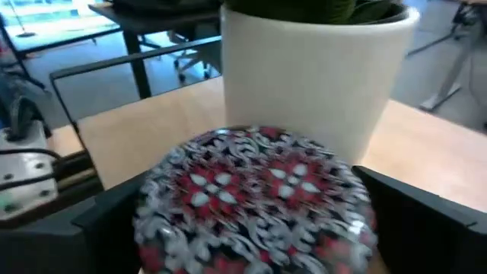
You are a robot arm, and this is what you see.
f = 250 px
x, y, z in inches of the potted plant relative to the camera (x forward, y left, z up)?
(3.1, -0.9, 1.1)
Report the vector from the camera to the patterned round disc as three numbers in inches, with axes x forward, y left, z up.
(2.6, -0.1, -0.7)
